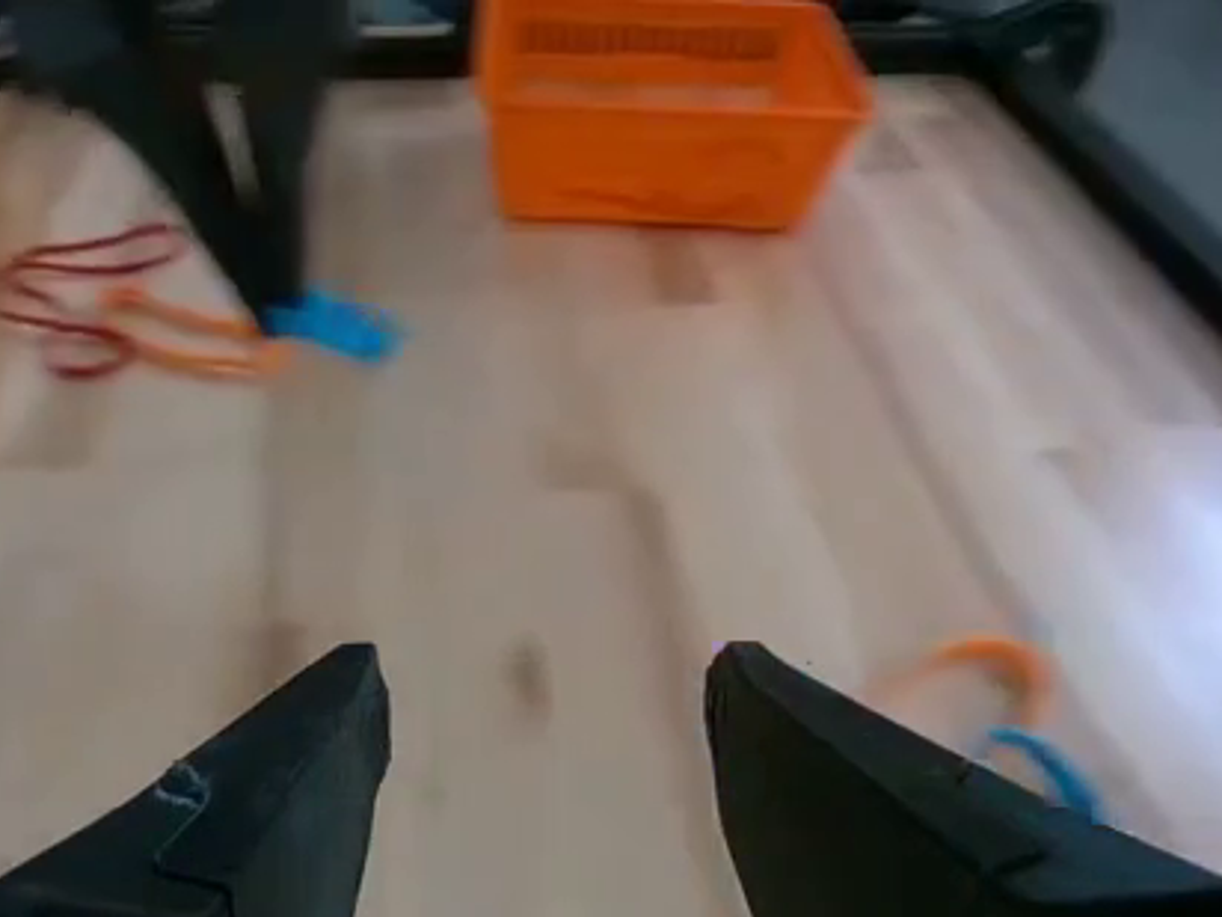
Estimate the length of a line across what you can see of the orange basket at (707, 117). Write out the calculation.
Real span: about 14.0 cm
Edges: (490, 114), (867, 114)
Span in pixels = 867 - 490 = 377 px
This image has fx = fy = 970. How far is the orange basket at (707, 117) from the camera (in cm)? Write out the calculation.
Depth = focal length * real span / span in pixels = 970 * 14.0 / 377 = 36.0 cm
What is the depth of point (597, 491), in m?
0.30
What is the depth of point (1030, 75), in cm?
47.8
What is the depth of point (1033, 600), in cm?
27.6
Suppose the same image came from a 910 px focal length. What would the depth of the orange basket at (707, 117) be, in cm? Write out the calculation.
Depth = focal length * real span / span in pixels = 910 * 14.0 / 377 = 33.8 cm
